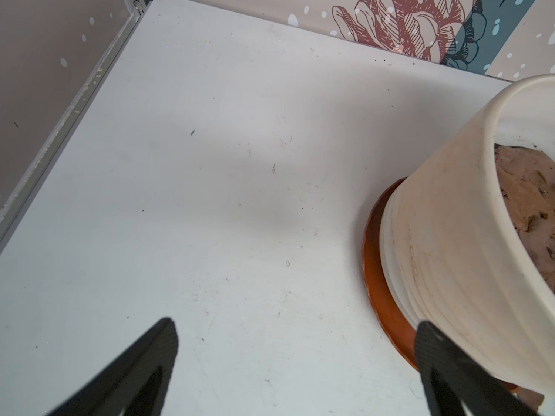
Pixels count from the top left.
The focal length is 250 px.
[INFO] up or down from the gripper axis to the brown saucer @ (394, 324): Down
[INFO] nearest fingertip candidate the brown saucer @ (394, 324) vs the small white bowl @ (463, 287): The small white bowl
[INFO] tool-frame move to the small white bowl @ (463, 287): Right by 0.101 m / down by 0.030 m / forward by 0.048 m
